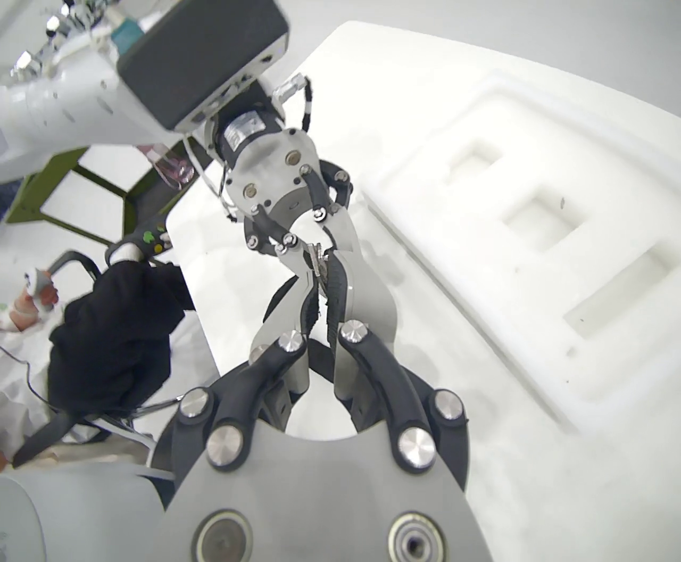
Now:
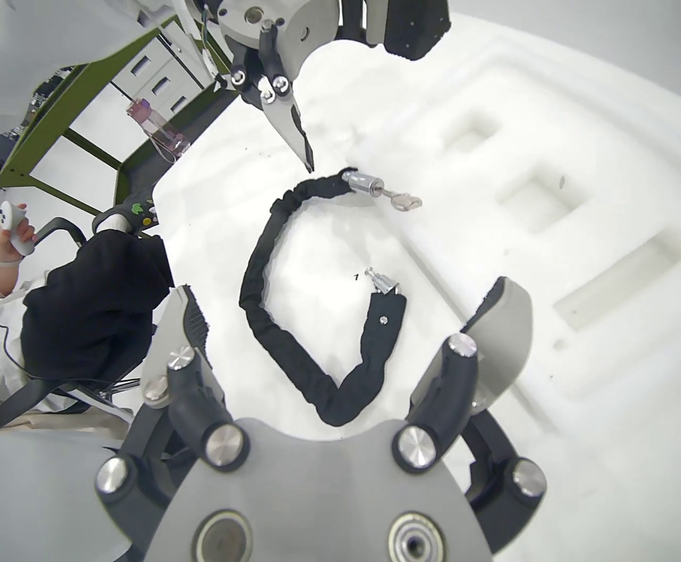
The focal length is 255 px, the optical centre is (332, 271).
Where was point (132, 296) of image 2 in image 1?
[151, 324]
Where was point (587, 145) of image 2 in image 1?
[582, 167]
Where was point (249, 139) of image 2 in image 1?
hidden
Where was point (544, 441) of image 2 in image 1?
[565, 440]
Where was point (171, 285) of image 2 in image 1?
[187, 308]
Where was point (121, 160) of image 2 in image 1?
[126, 190]
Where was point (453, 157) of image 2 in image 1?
[459, 183]
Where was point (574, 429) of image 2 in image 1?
[591, 428]
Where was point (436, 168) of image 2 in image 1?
[445, 194]
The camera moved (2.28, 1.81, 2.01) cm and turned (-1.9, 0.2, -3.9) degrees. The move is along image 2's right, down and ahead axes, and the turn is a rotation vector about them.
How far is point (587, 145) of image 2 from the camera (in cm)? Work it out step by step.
Match in image 1: (582, 167)
Lens distortion: too large to triangulate
Depth ≈ 19.2 cm
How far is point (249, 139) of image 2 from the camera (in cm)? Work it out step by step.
Match in image 1: hidden, so can't triangulate
Depth ≈ 45.0 cm
